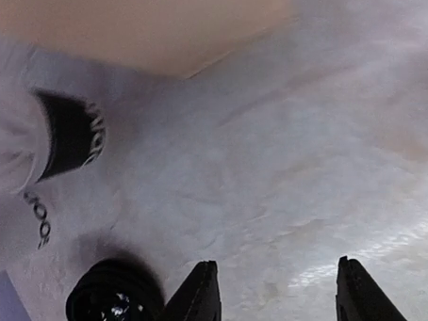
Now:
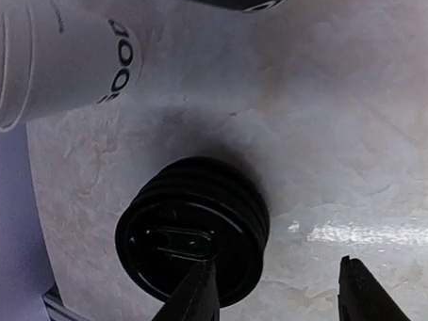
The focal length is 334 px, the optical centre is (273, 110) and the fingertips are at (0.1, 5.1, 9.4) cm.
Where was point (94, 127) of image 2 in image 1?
[49, 264]
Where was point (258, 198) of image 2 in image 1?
[145, 275]
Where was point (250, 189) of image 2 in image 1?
[137, 272]
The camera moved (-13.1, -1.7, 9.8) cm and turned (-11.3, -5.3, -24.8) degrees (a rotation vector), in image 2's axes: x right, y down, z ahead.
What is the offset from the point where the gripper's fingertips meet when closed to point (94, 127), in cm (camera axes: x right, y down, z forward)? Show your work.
In image 1: (49, 264)
Lens distortion: too large to triangulate
Depth by eye ≈ 26.6 cm
Right of the camera ≈ -15.8 cm
Down from the camera ≈ 1.5 cm
From the fingertips = (right, down, depth) − fingertips = (-15.8, 1.5, 26.6) − (0.1, 5.1, 9.4) = (-15.9, -3.6, 17.2) cm
If I closed now, would that point be between the fingertips? no
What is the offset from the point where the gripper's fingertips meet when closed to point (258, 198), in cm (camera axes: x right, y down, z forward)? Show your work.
In image 1: (145, 275)
Lens distortion: too large to triangulate
Depth by eye ≈ 21.1 cm
Right of the camera ≈ -1.0 cm
Down from the camera ≈ 5.7 cm
From the fingertips = (right, down, depth) − fingertips = (-1.0, 5.7, 21.1) − (0.1, 5.1, 9.4) = (-1.1, 0.6, 11.7) cm
If I closed now, would that point be between the fingertips? no
